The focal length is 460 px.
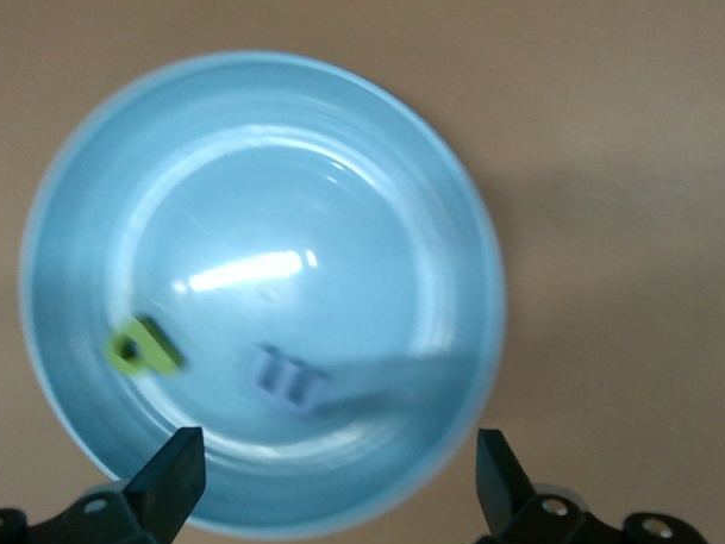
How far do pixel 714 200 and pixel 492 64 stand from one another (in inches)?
4.42

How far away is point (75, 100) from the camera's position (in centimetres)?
21.7

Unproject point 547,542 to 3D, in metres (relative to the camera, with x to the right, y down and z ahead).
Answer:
(0.037, 0.054, 0.090)

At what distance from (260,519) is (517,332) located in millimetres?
139

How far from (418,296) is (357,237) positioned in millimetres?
37

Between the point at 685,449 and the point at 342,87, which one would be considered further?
the point at 685,449

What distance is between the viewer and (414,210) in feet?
0.644

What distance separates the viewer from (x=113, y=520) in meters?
0.098

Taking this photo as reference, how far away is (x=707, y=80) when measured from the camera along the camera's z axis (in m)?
0.193

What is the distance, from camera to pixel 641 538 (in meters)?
0.091

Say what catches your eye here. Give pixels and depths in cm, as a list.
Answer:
- blue plate [377,180]: 19.8 cm

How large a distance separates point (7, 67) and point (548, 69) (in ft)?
0.810

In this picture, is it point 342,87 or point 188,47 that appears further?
point 188,47

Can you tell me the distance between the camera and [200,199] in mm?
208

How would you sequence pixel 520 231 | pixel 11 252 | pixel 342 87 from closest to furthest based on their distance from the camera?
pixel 342 87 → pixel 520 231 → pixel 11 252

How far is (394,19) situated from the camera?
202mm

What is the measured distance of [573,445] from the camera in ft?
0.679

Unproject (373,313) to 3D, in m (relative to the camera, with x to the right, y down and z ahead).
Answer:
(0.005, 0.019, 0.205)
